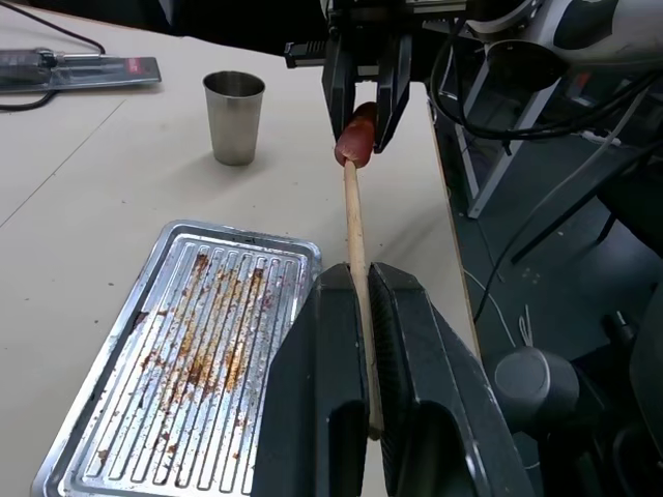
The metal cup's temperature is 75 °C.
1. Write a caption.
Two robot grippers hold a reddish, sausage-like item and a wooden stick over a table.
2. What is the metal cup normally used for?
Holding drinks
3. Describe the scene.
Two black robot grippers work above a pale tabletop, one holding a wooden stick and the other a reddish, sausage-like item at the stick's tip. A ridged metal tray with brown and orange stains lies on the table near a plain metal cup. Cables, dark equipment and a grey floor are visible around the table.
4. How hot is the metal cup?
The metal cup is at 75 °C.
5. Compute the depth of the tray at pixel x=114, y=414 in camera coordinates. Use metres. Format: JSON
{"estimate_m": 0.247}
